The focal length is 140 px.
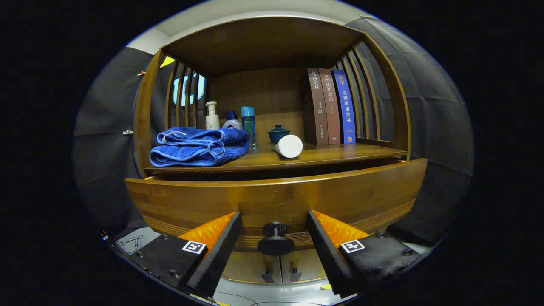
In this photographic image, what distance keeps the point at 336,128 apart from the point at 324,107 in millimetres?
77

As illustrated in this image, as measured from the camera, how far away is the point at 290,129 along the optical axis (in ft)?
1.717

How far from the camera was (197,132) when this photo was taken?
0.949ft

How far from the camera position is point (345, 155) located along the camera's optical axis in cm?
20.9

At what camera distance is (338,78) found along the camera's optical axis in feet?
1.044

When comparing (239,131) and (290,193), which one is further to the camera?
(239,131)

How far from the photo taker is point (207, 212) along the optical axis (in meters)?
0.138

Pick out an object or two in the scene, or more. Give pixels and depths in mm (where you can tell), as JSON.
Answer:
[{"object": "teal lidded cup", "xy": [278, 133], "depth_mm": 408}, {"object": "royal-blue towel", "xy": [199, 147], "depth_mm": 201}, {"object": "bench", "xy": [340, 154]}, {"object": "small round black knob", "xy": [276, 244]}, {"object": "curved brown wooden drawer", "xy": [276, 199], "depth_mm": 135}, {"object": "white tube", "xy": [288, 146], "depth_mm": 207}]

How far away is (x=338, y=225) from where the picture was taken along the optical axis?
0.101 m

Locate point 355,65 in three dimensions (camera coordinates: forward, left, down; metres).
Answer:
(0.280, -0.247, -0.331)

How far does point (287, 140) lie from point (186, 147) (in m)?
0.169

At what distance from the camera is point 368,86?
25.5 cm

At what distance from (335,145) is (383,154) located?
163 millimetres

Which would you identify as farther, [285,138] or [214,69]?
[214,69]

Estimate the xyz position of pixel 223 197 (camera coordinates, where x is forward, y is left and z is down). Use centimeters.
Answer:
(13.5, 5.5, 4.7)

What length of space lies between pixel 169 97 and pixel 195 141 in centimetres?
21.4

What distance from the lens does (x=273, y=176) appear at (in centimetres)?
19.2

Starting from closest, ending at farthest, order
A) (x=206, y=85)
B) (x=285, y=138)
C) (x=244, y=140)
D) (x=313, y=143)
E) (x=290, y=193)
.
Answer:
(x=290, y=193), (x=285, y=138), (x=244, y=140), (x=313, y=143), (x=206, y=85)
